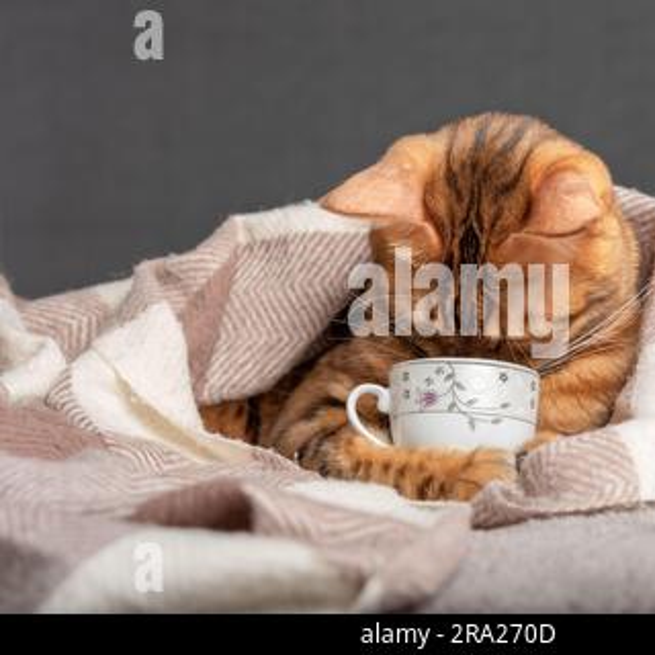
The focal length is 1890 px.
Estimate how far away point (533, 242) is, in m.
1.055
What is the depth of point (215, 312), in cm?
118.8
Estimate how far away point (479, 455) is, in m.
0.998
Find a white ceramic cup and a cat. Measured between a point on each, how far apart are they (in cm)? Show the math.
White ceramic cup: pixel (453, 404), depth: about 99.9 cm
Cat: pixel (455, 228), depth: about 110.8 cm
Offset in the image plane: about 9.9 cm
Depth offset = 110.8 - 99.9 = 10.9 cm
Distance = sqrt(offset in the image plane^2 + depth offset^2) = sqrt(9.9^2 + 10.9^2) = 14.7 cm
